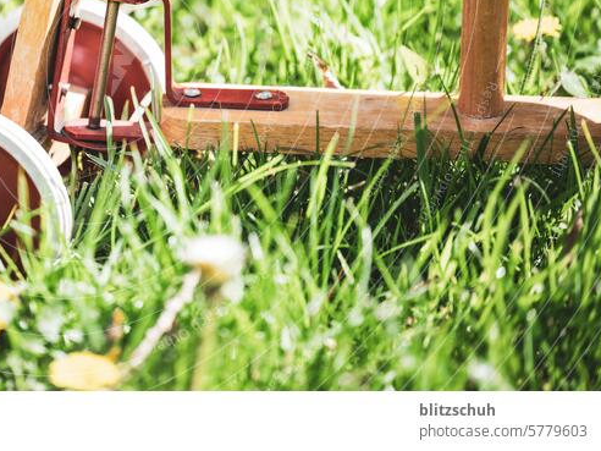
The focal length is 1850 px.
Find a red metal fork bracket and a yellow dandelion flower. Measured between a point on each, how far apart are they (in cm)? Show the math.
Red metal fork bracket: pixel (171, 91), depth ≈ 117.6 cm
Yellow dandelion flower: pixel (84, 372), depth ≈ 100.0 cm
Gap across the image ≈ 16.1 cm
Depth gap = 117.6 − 100.0 = 17.6 cm
Straight-line distance = √(gap across the image² + depth gap²) = √(16.1² + 17.6²) = 23.9 cm
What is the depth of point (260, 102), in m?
1.159
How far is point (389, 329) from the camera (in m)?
1.015
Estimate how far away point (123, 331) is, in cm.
102.4
